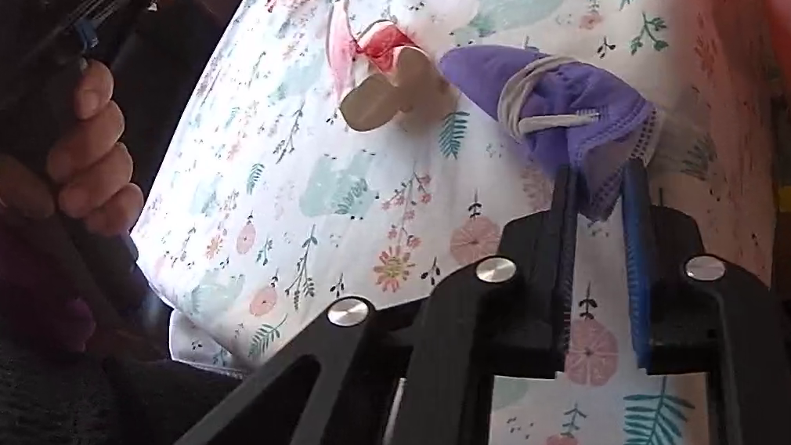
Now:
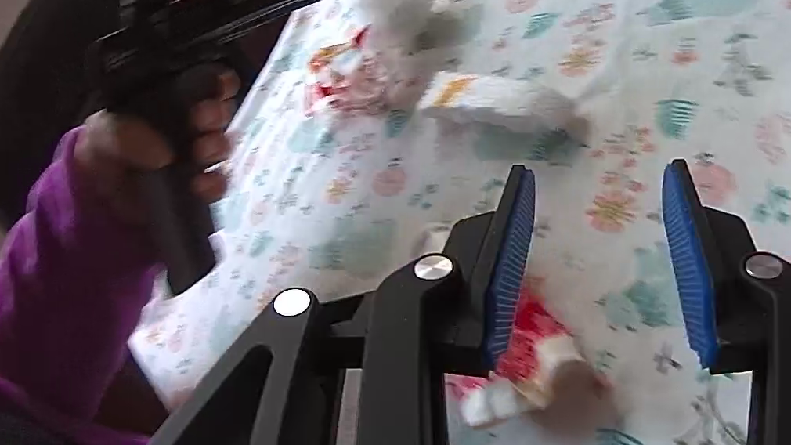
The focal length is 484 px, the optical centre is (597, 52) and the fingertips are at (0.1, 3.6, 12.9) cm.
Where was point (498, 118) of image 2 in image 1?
out of view
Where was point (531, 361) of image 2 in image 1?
[389, 56]
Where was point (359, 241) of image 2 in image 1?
[300, 73]
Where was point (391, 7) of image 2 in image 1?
out of view
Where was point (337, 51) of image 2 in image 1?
out of view
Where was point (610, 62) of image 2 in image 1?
out of view
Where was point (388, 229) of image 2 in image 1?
[321, 55]
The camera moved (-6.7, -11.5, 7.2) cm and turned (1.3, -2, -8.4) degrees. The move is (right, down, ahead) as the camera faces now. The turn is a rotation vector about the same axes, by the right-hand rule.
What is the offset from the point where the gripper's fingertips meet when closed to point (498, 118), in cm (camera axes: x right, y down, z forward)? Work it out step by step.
In image 1: out of view, so can't triangulate
Depth: about 23.9 cm
Right of the camera = (x - centre x) * depth / focal length = (498 - 597) * 23.9 / 484 = -4.9 cm
Down from the camera = (y - centre y) * depth / focal length = (118 - 52) * 23.9 / 484 = 3.3 cm
Offset = (right, down, depth) - fingertips = (-4.9, 3.3, 23.9) - (0.1, 3.6, 12.9) = (-5.0, -0.3, 11.0) cm
Is that point where the fingertips would close? no
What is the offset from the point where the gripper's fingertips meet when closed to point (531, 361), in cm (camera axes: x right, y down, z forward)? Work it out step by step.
In image 1: (389, 56)
Lens distortion: too large to triangulate
Depth: about 14.3 cm
Right of the camera: about -2.3 cm
Down from the camera: about 10.8 cm
Offset = (right, down, depth) - fingertips = (-2.3, 10.8, 14.3) - (0.1, 3.6, 12.9) = (-2.4, 7.2, 1.4) cm
Is that point where the fingertips would close? no
